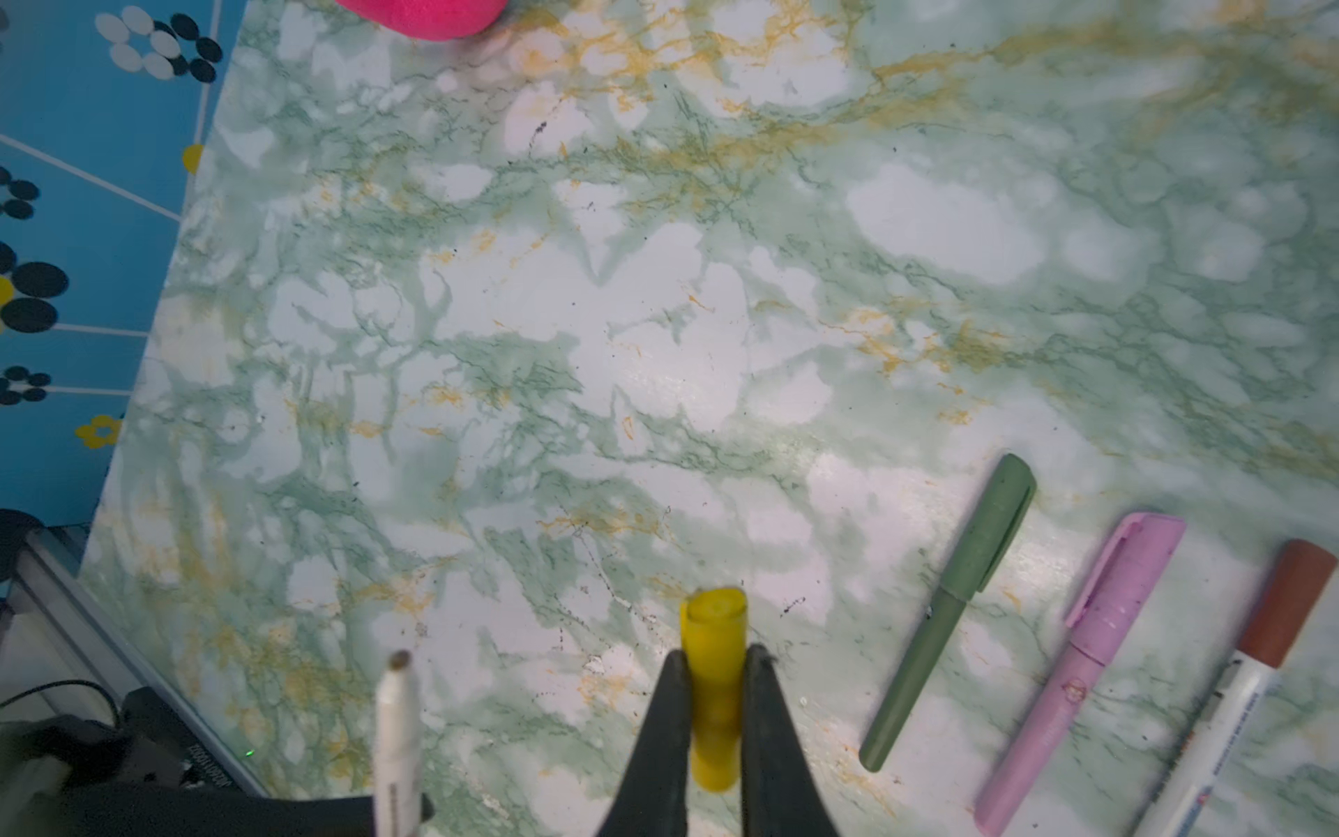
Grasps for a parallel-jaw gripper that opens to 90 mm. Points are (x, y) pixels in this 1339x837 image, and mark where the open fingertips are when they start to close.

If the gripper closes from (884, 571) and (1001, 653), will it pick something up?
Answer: Yes

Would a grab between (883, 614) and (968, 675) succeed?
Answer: Yes

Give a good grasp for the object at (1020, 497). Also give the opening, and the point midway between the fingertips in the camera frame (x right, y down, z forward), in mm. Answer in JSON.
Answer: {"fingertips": [[900, 591], [979, 638]], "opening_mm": 34, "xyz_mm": [98, 83, 198]}

